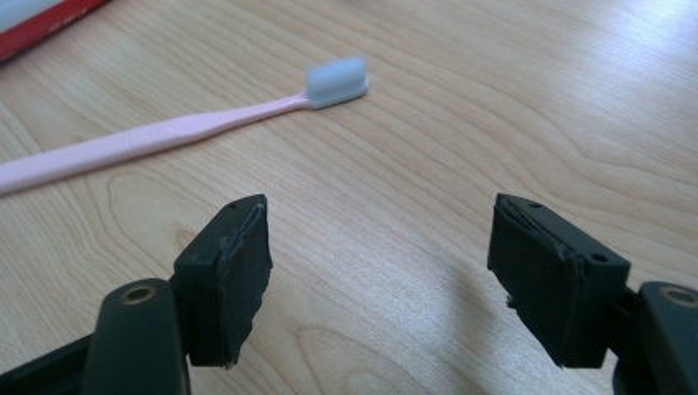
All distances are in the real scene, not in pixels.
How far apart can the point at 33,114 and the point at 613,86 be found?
0.267 m

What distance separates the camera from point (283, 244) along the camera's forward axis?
128 mm

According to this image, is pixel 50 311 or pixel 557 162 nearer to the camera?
pixel 50 311

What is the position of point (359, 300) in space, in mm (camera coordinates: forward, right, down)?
(117, 4, 34)

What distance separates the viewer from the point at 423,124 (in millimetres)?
154

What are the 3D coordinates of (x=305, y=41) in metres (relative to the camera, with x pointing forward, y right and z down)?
(0.185, -0.022, -0.080)

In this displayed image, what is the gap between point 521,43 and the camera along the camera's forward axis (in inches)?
7.04

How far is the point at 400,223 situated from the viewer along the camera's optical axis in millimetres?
131

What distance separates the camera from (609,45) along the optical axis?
0.176 metres

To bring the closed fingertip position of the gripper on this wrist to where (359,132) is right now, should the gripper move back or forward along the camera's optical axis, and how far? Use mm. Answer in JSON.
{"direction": "forward", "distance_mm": 40}

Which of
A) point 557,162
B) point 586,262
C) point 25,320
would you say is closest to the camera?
point 586,262

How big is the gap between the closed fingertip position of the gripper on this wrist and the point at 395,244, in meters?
0.019

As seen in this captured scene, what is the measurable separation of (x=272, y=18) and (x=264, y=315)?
159mm

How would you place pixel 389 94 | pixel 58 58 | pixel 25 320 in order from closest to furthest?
pixel 25 320 < pixel 389 94 < pixel 58 58

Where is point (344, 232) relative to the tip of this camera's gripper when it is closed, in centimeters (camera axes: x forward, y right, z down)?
(1.7, -1.0, 0.6)

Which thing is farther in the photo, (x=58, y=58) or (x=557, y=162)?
(x=58, y=58)

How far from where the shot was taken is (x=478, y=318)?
0.113 meters

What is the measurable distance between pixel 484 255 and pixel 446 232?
0.015 m

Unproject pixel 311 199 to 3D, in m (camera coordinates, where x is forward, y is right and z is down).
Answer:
(0.137, -0.014, 0.001)

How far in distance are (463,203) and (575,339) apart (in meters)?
0.071

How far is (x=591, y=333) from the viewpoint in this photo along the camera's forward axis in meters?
0.066

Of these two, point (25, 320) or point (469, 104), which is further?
point (469, 104)

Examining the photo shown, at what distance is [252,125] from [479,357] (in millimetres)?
124

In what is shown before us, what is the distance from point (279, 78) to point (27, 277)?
12.6cm

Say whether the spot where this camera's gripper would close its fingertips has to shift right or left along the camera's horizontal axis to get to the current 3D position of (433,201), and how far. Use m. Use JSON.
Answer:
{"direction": "right", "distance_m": 0.023}

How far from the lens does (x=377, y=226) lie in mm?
130

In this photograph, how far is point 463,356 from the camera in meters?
0.107
